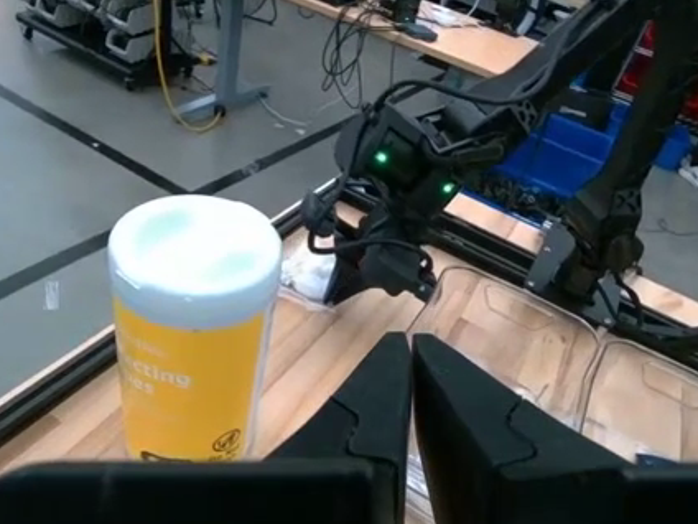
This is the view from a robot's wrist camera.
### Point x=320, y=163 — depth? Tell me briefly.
Point x=320, y=163 sits about 2.73 meters away.

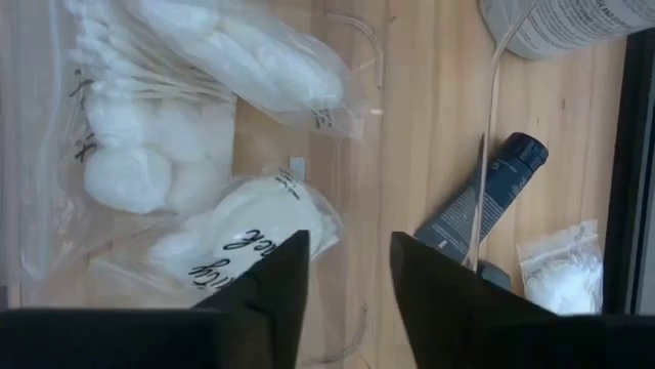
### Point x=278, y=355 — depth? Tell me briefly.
Point x=278, y=355 sits about 0.07 meters away.

